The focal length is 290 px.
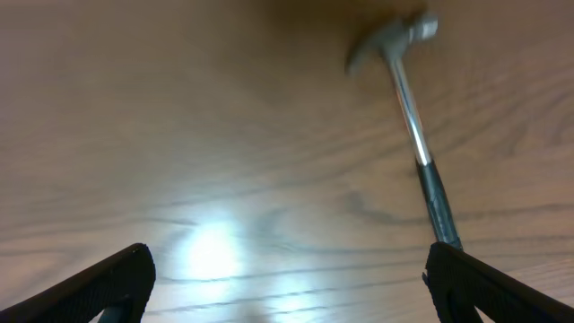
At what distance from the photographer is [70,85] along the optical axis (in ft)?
0.682

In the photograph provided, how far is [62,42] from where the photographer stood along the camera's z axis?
203 mm

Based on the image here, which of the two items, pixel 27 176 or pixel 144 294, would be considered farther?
pixel 27 176

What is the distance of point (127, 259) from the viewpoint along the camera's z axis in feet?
0.267

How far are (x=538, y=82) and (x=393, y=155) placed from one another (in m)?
0.119

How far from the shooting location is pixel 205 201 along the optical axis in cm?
22.4

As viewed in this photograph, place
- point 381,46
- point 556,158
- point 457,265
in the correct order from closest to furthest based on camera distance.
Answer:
point 457,265, point 381,46, point 556,158

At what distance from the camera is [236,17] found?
20.3 centimetres

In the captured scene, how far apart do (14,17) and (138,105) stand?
0.100 metres

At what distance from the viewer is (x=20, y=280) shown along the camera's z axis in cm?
23.2

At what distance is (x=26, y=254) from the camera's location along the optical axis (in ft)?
0.748

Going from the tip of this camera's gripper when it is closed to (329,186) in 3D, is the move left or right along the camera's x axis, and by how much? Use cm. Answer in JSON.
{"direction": "right", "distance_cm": 3.5}

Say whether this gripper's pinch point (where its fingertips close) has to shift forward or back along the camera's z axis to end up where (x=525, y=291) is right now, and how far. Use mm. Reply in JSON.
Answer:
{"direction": "back", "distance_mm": 33}

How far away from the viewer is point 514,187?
0.744 ft

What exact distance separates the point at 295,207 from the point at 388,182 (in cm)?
7.5

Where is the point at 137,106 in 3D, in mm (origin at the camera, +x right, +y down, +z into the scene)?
(-107, -39, 211)

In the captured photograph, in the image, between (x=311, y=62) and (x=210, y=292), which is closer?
(x=311, y=62)

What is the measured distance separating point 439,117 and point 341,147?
3.01 inches

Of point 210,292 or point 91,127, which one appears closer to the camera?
point 91,127

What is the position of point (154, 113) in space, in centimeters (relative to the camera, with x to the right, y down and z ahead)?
(-9.5, -3.4, 21.2)

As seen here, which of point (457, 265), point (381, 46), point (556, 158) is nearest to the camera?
point (457, 265)

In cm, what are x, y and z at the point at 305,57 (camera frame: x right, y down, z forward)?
(1.5, -7.3, 20.8)

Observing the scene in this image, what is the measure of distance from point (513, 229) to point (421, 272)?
8.1 cm

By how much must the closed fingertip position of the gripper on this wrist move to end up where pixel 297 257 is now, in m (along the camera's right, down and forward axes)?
(0.011, 0.043, 0.138)

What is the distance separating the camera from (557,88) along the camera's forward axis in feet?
0.705

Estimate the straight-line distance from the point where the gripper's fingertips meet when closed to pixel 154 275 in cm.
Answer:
4.4

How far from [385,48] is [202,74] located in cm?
12.9
